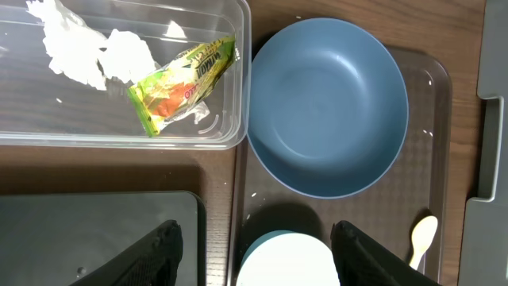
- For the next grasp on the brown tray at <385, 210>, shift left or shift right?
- Looks like right.
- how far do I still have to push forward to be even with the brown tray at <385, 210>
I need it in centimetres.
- 21.1 centimetres from the fingertips.
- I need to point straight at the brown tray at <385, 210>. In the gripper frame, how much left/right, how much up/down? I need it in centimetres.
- The gripper should go 18.1 centimetres right and 16.9 centimetres down.
